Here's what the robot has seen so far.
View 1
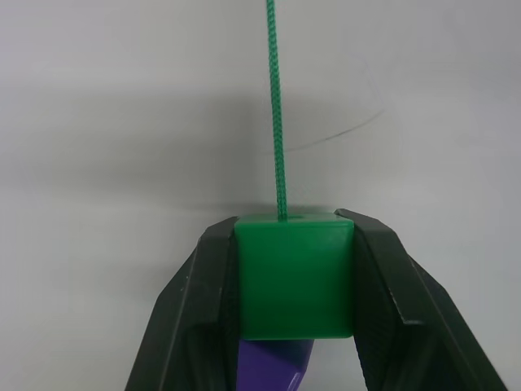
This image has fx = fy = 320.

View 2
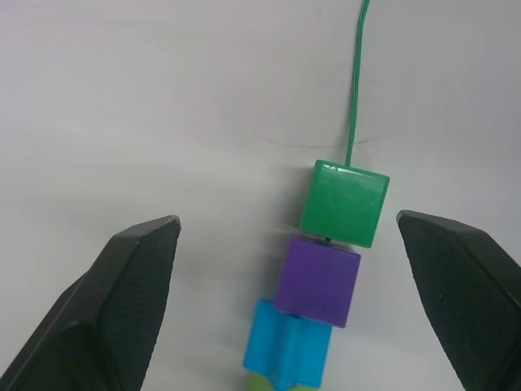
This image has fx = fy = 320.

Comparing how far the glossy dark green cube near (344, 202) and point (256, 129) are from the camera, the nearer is the glossy dark green cube near (344, 202).
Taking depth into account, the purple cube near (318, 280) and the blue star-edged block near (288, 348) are 1.2 inches apart.
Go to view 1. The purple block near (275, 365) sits 3.4 inches from the camera.
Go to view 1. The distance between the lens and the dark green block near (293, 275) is 3.0 inches.
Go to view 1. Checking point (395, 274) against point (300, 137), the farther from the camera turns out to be point (300, 137).
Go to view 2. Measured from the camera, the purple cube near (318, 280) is 5.0 inches away.
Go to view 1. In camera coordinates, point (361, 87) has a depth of 4.2 inches.
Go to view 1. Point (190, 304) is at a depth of 2.4 inches.
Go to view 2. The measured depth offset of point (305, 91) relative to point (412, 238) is 2.9 inches.
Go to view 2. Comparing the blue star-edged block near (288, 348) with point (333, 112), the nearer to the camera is the blue star-edged block near (288, 348).
